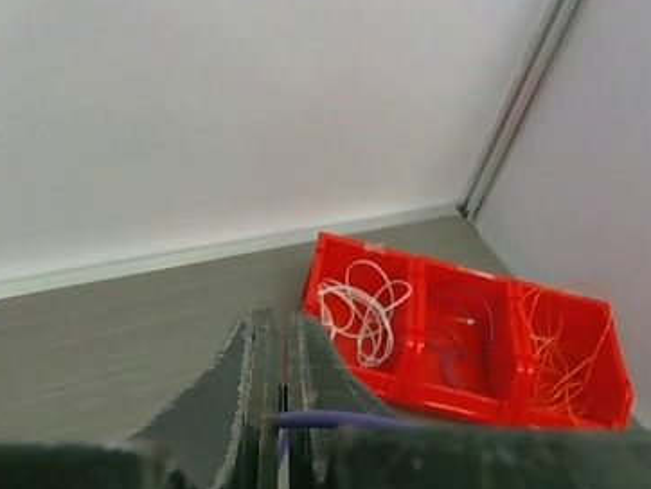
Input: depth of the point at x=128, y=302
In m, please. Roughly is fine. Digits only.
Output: 0.79
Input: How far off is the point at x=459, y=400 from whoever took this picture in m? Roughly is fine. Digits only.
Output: 0.75
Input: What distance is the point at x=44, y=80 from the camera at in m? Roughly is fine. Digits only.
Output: 0.65
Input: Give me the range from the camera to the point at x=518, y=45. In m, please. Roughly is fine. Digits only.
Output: 0.91
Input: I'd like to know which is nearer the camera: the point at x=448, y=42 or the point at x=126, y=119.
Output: point at x=126, y=119
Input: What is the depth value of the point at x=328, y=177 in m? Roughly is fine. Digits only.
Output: 0.92
